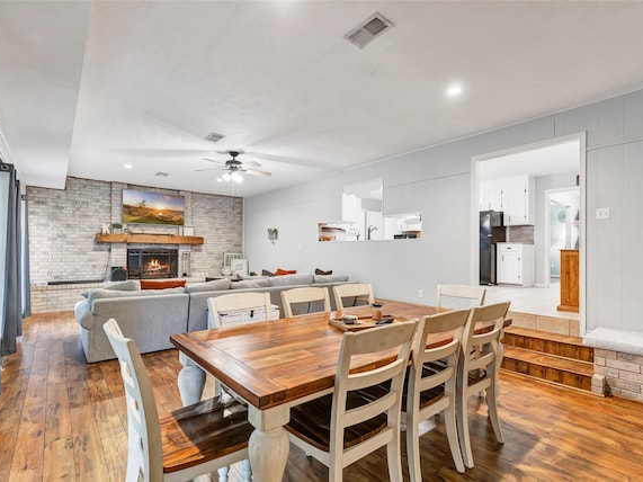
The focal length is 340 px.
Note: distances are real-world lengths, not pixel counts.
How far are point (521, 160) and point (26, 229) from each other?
28.8 ft

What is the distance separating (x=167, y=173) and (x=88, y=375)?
4.38m

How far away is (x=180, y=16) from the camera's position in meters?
2.16

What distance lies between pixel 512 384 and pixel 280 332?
2.47 metres

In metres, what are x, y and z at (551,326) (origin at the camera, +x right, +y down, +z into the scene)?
(2.57, 0.95, 3.71)

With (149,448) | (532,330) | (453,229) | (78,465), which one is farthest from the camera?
(453,229)

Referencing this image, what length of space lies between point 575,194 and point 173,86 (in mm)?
8391

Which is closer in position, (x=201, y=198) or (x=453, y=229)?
(x=453, y=229)

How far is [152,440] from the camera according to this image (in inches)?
45.1

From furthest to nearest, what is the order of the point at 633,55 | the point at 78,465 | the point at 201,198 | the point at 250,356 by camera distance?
the point at 201,198 > the point at 633,55 > the point at 78,465 > the point at 250,356

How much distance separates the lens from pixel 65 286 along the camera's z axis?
6541mm

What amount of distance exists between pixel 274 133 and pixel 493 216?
5.21 m

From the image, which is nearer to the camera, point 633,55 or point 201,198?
point 633,55

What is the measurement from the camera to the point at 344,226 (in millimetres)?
7288

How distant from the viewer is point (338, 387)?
1.30 m

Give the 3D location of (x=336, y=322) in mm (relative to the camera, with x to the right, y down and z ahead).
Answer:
(92, 508, 2081)

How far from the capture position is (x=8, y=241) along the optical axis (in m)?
4.05

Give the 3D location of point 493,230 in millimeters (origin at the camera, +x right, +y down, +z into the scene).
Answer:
(3860, -238, 7458)

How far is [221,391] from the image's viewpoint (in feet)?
6.62

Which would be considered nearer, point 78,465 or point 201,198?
point 78,465

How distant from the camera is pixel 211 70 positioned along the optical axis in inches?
111

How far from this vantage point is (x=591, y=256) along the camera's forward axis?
340cm

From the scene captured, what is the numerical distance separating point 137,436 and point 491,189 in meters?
7.89
